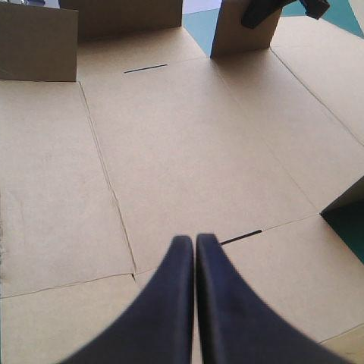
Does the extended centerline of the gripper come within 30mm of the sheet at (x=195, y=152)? No.
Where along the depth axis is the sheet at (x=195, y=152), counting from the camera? 434mm.
